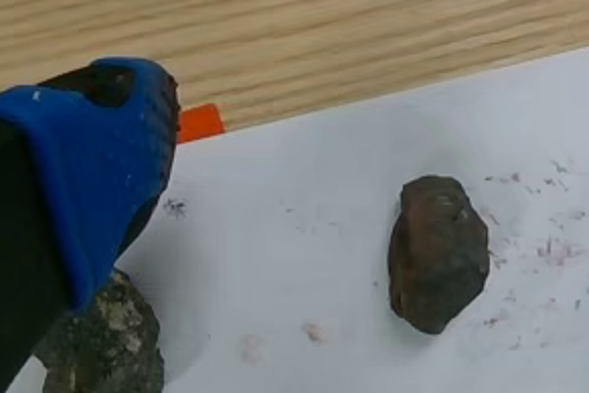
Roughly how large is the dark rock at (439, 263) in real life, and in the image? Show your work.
Real size ≈ 2.9 cm
Endpoints: (439, 177), (439, 331)
Size in the image = 331 - 177 = 154 px
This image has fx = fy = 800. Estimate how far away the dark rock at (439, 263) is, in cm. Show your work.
Depth = focal length · real size / size in the image = 800 · 2.9 / 154 = 15.1 cm
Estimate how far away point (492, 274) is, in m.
0.164
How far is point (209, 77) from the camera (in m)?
0.163
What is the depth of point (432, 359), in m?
0.162
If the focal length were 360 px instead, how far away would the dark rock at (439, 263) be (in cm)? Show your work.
Depth = focal length · real size / size in the image = 360 · 2.9 / 154 = 6.8 cm
